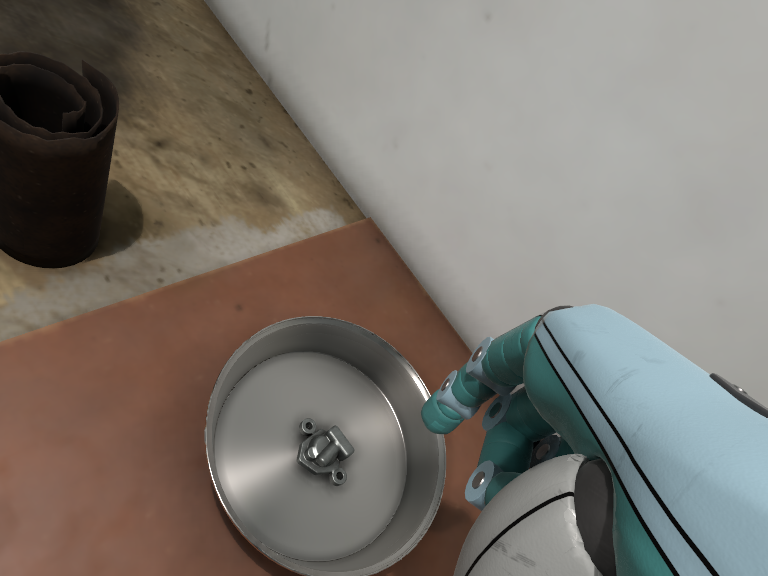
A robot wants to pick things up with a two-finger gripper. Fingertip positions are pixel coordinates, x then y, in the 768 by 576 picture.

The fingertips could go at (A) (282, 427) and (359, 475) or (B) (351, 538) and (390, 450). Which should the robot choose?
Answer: A

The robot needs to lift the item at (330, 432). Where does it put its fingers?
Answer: [[304, 491], [335, 419]]

